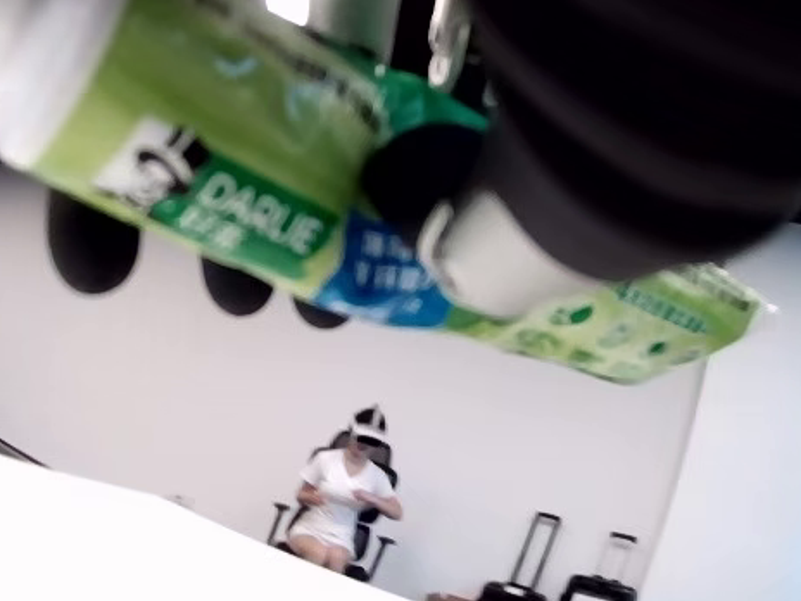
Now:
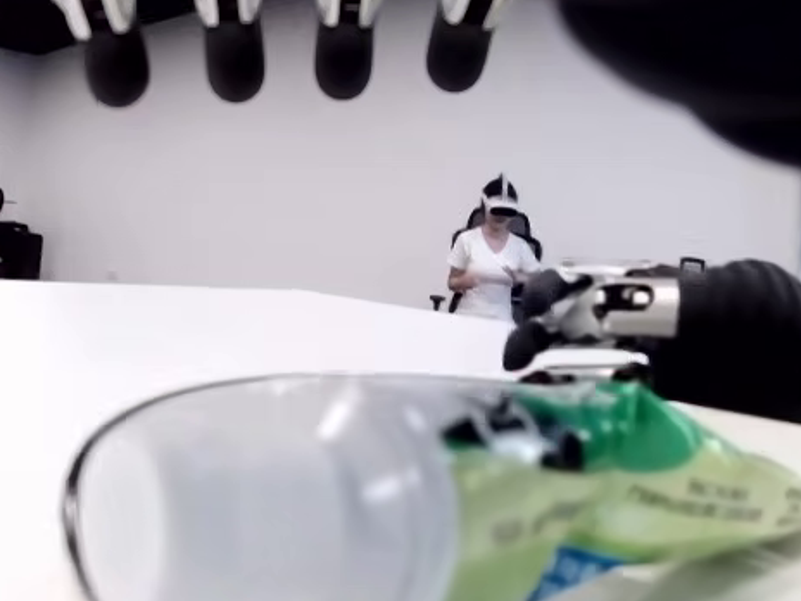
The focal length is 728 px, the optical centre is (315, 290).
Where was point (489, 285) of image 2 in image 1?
[336, 506]
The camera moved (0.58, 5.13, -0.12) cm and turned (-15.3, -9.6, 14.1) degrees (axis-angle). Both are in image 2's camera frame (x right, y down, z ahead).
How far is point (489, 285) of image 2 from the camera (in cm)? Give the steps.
Match in image 1: (336, 506)
Lens distortion: too large to triangulate
Depth by eye ≈ 358.7 cm
